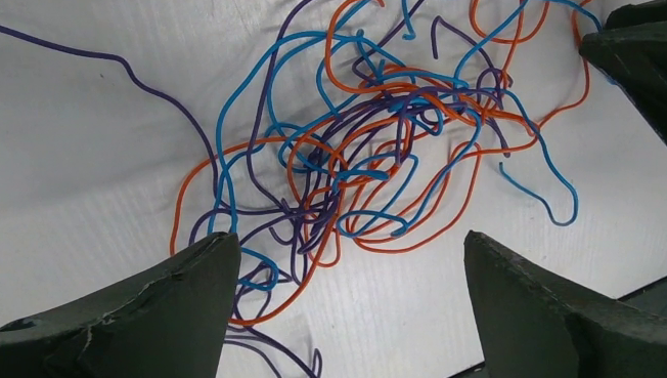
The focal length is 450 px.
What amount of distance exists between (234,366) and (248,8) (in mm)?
181

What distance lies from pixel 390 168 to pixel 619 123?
16.2 centimetres

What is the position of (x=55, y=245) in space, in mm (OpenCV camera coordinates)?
(-115, 23, 186)

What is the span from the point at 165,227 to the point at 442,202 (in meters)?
0.142

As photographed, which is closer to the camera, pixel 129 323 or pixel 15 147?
pixel 129 323

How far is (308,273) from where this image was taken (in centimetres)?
21.8

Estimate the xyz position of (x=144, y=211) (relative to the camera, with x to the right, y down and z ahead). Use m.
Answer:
(-0.082, 0.010, 0.193)

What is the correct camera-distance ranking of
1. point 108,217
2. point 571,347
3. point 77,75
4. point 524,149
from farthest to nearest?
point 524,149 > point 108,217 > point 77,75 > point 571,347

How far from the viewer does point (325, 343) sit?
0.256 meters

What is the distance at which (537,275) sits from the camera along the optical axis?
0.100m

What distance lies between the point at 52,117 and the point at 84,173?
0.079ft

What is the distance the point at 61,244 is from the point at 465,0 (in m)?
0.207

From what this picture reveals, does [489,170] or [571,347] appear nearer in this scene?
[571,347]

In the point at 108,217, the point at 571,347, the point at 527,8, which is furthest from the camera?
the point at 527,8

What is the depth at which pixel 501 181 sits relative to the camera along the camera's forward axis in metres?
0.251

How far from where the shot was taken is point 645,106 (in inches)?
8.30

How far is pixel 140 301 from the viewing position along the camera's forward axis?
0.088 metres

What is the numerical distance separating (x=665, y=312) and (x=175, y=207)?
41.4 centimetres

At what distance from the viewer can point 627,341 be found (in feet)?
0.195

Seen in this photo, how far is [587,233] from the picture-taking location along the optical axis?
294mm

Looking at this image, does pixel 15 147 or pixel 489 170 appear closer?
pixel 15 147

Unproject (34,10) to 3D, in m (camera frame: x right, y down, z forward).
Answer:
(-0.103, -0.061, 0.154)

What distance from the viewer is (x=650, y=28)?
20.0 cm
